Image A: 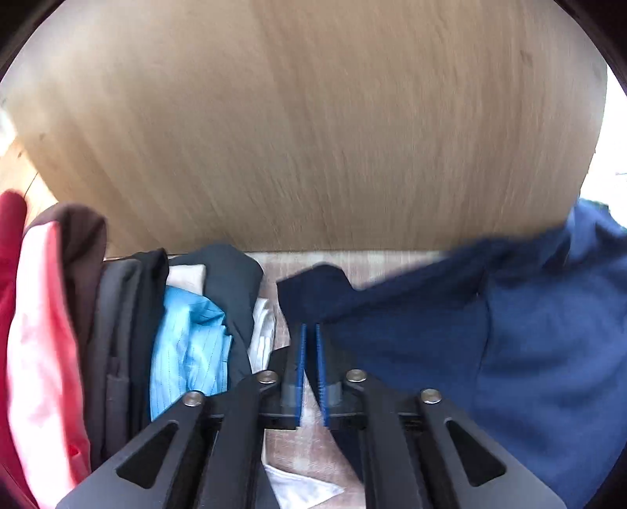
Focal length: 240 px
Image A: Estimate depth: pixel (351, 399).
Around 7 centimetres.
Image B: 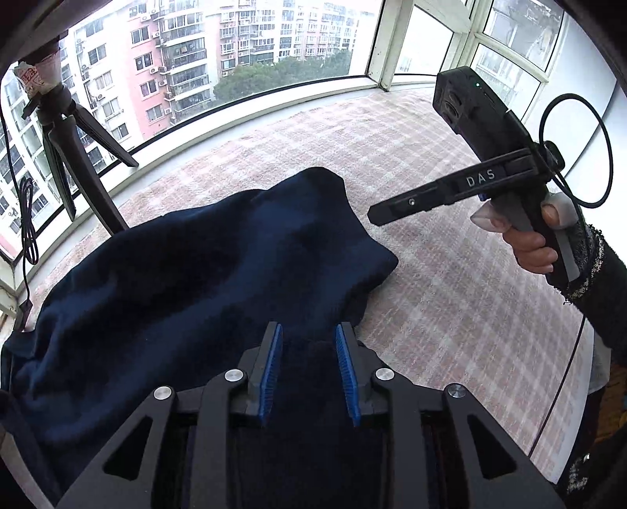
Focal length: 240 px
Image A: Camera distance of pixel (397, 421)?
Around 5 centimetres.
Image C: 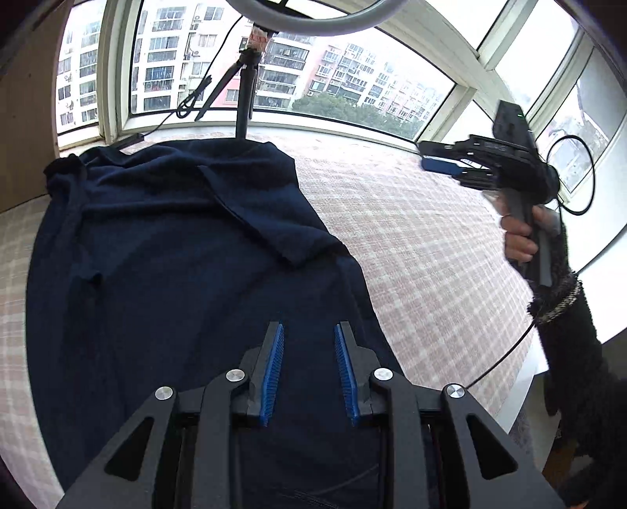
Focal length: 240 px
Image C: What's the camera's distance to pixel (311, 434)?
Around 18 centimetres.
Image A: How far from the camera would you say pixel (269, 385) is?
Around 7 centimetres.
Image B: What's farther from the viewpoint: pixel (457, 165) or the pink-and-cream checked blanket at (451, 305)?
Pixel (457, 165).
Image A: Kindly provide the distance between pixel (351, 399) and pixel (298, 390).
Around 2 centimetres.
